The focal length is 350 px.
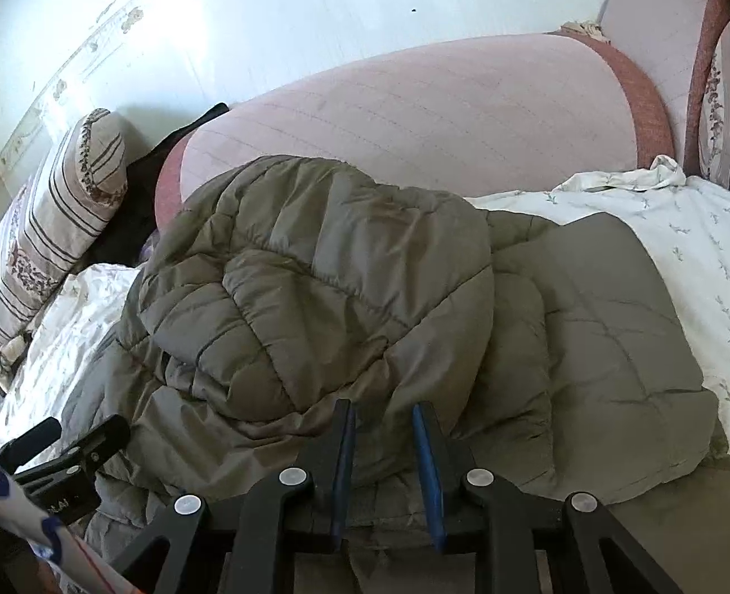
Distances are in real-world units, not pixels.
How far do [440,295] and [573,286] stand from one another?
0.090m

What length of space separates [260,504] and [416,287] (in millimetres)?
107

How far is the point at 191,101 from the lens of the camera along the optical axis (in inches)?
23.51

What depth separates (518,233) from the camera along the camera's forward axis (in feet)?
0.820

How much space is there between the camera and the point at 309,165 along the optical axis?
22.7cm

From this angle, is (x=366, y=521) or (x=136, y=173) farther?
(x=136, y=173)

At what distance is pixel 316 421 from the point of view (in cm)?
12.7

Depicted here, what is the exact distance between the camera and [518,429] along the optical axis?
0.122 meters

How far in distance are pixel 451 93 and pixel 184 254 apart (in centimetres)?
34.1

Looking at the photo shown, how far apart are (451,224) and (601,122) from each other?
1.158ft

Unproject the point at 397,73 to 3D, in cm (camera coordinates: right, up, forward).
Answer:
(3.7, 28.5, 37.3)

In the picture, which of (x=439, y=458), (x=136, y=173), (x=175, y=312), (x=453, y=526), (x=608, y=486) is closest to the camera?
(x=453, y=526)

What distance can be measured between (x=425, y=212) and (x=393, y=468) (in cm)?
12.9

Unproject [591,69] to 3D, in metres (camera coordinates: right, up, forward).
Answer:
(0.299, 0.317, 0.316)

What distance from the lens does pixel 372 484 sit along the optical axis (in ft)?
0.414

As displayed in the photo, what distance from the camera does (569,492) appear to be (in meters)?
0.108

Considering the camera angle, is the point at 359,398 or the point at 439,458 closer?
the point at 439,458

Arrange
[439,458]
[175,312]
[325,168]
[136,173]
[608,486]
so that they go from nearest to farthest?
[439,458], [608,486], [175,312], [325,168], [136,173]

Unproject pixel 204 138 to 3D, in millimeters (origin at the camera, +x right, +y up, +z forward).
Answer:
(-243, 242, 445)

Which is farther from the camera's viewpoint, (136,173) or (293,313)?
(136,173)

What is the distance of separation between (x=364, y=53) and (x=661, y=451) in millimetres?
712

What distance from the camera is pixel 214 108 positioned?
1.907 ft

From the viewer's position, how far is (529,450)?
0.117m
